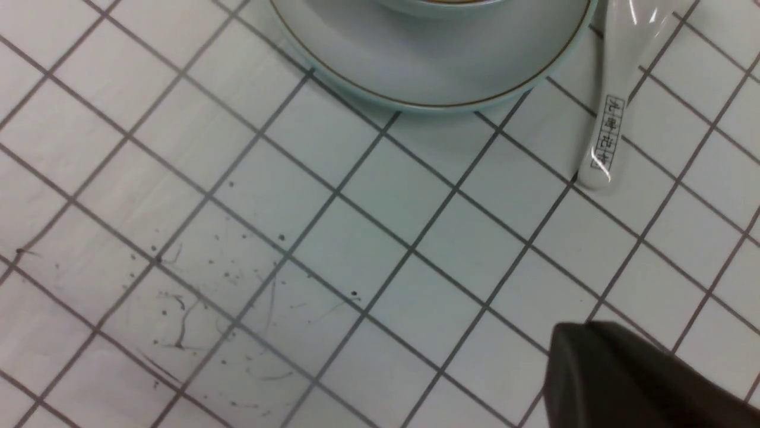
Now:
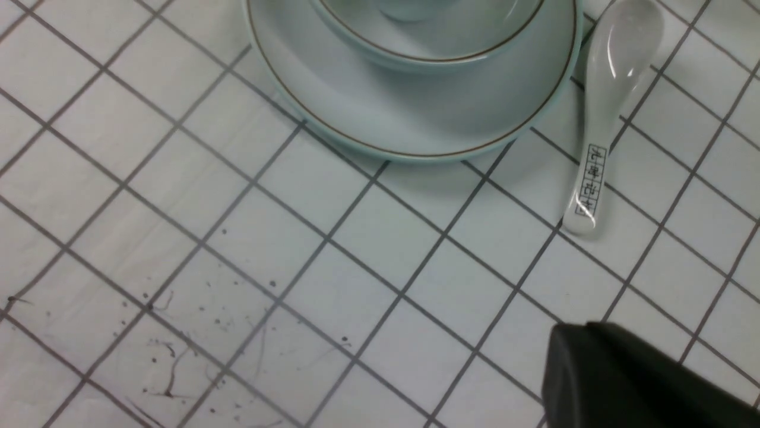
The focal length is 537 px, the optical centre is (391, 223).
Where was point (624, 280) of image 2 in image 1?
[639, 236]
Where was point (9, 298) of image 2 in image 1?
[18, 250]
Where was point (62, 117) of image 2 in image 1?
[64, 65]
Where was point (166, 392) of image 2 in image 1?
[177, 344]
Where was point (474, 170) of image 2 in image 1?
[487, 122]
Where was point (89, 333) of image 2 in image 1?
[99, 285]
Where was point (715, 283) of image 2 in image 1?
[732, 240]
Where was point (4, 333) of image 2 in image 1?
[14, 285]
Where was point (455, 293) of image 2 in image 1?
[466, 248]
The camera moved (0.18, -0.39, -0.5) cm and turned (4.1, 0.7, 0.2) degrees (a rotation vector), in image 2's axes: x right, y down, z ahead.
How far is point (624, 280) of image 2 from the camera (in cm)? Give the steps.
Same point in image 1: (639, 236)
Lens distortion: small
With the camera's turn undone = (639, 236) rotated by (-4.1, -0.7, -0.2) degrees = (632, 274)
Disparity in x = 632 − 624 = 8 px, too small to triangulate
Depth by eye ≈ 29.5 cm
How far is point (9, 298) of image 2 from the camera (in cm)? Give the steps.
Same point in image 1: (18, 250)
Lens distortion: small
With the camera's turn undone = (18, 250) rotated by (-4.1, -0.7, -0.2) degrees = (6, 290)
Disparity in y = 290 − 298 = -8 px, too small to triangulate
Depth by eye ≈ 25.0 cm
